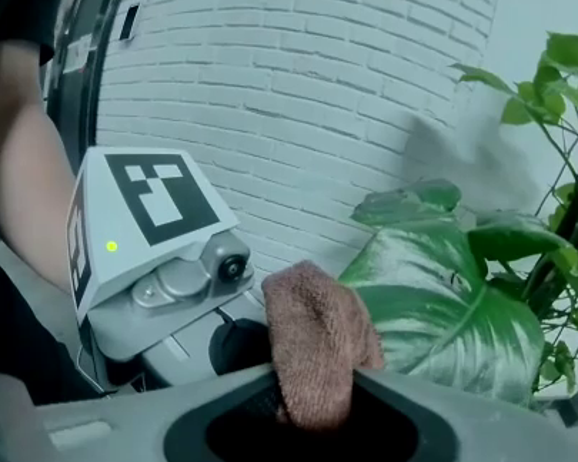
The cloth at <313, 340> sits eight centimetres from the camera.
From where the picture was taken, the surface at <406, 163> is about fifty-four centimetres away.
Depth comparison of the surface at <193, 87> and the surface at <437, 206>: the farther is the surface at <193, 87>.
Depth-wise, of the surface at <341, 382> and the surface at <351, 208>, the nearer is the surface at <341, 382>.
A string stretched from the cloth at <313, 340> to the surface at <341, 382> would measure two centimetres.
